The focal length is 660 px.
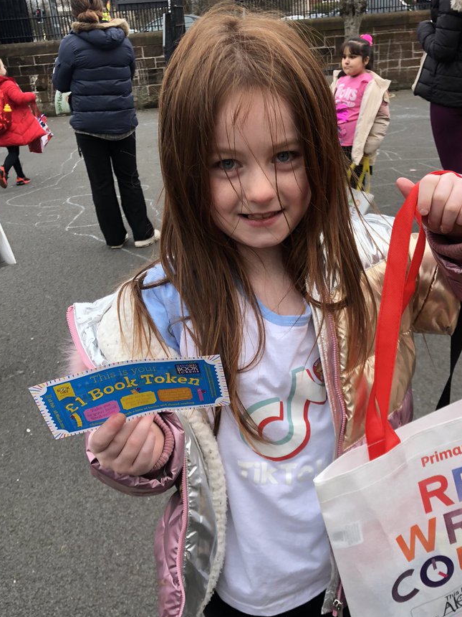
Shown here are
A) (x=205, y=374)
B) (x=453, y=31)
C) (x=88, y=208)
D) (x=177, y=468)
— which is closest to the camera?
(x=205, y=374)

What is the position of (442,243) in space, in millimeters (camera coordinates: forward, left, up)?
(1119, -362, 111)

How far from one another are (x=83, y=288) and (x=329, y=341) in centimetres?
402

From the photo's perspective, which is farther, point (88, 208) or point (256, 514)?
point (88, 208)

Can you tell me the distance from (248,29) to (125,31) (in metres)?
4.80

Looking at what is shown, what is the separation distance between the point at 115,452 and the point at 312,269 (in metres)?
0.48

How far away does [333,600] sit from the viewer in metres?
1.25

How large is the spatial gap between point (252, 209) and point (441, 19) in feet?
14.7

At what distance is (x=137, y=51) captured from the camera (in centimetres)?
1390

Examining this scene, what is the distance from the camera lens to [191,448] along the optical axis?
1157mm

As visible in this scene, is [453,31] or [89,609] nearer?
[89,609]

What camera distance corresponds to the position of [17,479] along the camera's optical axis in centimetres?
293

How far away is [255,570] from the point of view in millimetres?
1227

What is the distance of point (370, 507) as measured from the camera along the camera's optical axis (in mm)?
985

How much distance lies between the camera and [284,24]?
1178 mm

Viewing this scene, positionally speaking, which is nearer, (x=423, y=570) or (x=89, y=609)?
(x=423, y=570)

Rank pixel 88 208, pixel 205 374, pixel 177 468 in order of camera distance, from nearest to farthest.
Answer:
pixel 205 374, pixel 177 468, pixel 88 208

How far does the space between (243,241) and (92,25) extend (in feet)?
15.3

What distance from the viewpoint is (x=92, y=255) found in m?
5.71

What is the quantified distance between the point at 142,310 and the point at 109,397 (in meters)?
0.29

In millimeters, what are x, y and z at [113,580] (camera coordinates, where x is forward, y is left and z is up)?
(2296, 413, -956)

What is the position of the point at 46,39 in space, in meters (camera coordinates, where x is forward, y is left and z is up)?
(14.58, 3.90, 5.69)

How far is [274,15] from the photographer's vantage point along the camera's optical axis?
125 centimetres
